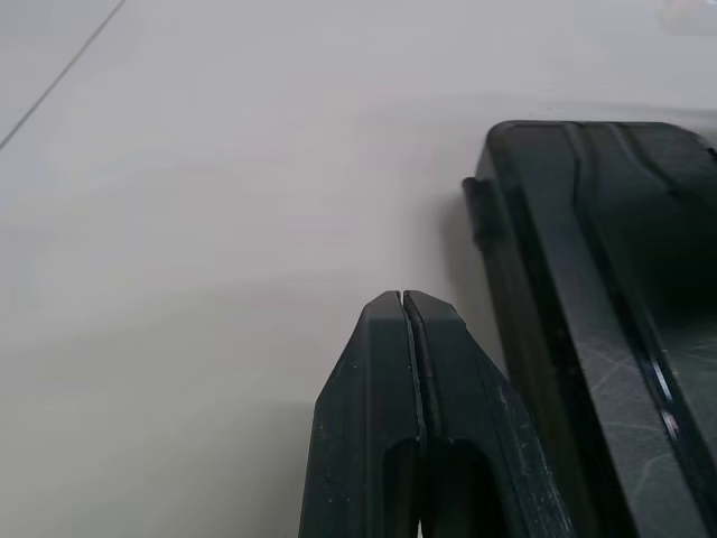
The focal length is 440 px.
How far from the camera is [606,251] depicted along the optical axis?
11.6 cm

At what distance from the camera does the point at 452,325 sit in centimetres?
7.7

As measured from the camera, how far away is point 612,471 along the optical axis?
85mm

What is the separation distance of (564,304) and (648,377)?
0.023 meters

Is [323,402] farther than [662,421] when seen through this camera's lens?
No

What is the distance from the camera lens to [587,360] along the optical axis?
0.322 feet

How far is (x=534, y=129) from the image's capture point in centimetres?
14.8

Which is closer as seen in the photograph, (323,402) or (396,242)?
(323,402)

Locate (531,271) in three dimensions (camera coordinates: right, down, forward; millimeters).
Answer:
(46, 1, 116)

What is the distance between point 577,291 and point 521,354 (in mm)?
21

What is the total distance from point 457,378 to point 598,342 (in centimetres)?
5.4

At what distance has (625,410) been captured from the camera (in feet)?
0.300

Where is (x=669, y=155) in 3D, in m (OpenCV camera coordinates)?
(0.100, -0.037, 0.142)

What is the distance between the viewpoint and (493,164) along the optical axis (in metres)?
0.143

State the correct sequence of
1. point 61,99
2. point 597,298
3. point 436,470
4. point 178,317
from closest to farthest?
point 436,470 < point 597,298 < point 178,317 < point 61,99

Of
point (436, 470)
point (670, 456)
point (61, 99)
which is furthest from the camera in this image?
point (61, 99)

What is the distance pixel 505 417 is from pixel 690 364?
0.215 feet

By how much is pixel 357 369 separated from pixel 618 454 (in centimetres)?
5.9

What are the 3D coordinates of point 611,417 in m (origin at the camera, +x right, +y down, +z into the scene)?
(0.052, 0.031, 0.091)

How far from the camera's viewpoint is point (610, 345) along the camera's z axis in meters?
0.100

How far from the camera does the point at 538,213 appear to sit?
12.5 cm

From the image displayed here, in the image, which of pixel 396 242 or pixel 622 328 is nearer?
pixel 622 328

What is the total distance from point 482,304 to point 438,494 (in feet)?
0.288
